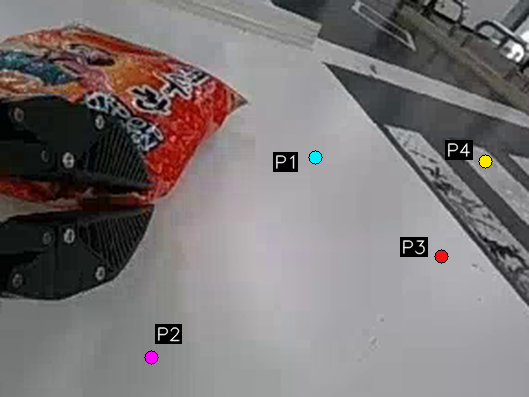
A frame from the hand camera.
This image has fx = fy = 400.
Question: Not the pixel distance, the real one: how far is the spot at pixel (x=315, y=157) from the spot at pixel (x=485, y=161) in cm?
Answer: 334.2

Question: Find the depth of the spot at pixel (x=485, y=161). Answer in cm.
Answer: 323.3

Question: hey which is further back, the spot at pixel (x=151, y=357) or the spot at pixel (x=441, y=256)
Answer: spot at pixel (x=441, y=256)

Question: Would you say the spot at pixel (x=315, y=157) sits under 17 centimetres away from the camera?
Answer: No

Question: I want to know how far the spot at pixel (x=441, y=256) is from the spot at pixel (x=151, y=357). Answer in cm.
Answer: 28.8

